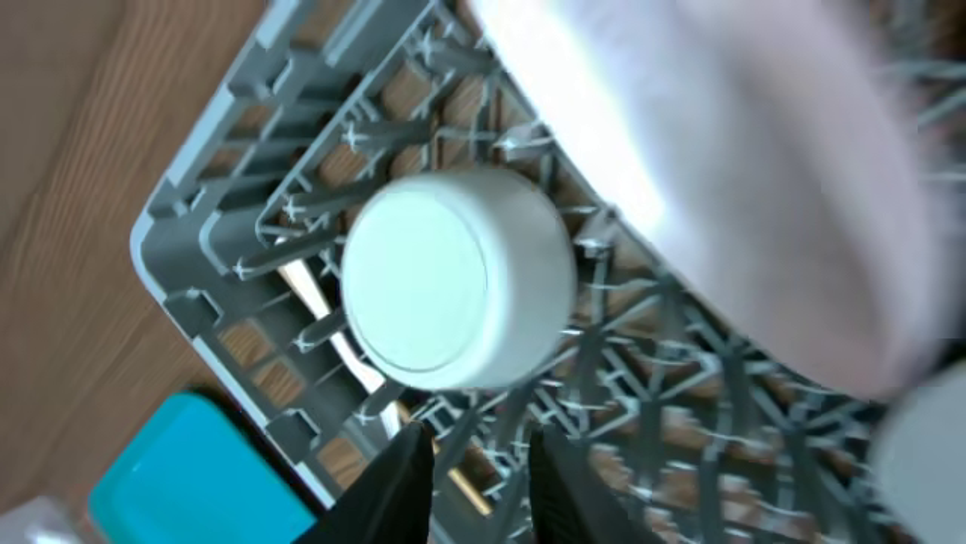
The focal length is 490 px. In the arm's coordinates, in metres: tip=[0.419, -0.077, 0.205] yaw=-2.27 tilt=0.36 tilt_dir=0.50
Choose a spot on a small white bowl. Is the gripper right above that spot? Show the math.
Small white bowl: at (461, 274)
Spot straight below the gripper: (595, 239)
Offset right in the image ≈ -0.050 m
Offset up in the image ≈ -0.006 m
Image right, in the arm's axes = (cos(yaw), sin(yaw)) = (cos(-2.27), sin(-2.27)) = (-0.644, -0.765)
Image up, in the arm's axes = (-sin(yaw), cos(yaw)) = (0.765, -0.644)
Move = offset right · image right + offset up · image up = -0.050 · (-0.644, -0.765) + (-0.006) · (0.765, -0.644) = (0.028, 0.042) m
New position = tip + move = (0.419, -0.077) + (0.028, 0.042) = (0.447, -0.035) m
Length of the move = √(0.028² + 0.042²) = 0.050 m
Lined up (within 0.02 m)? 0.050 ≥ 0.02, so no
